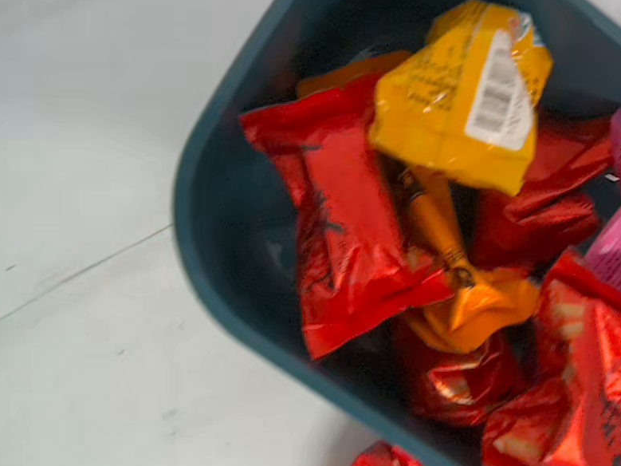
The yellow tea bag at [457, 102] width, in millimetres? 49 millimetres
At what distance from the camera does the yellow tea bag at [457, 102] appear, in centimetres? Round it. 17 centimetres
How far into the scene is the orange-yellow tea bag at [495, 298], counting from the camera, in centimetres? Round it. 19 centimetres
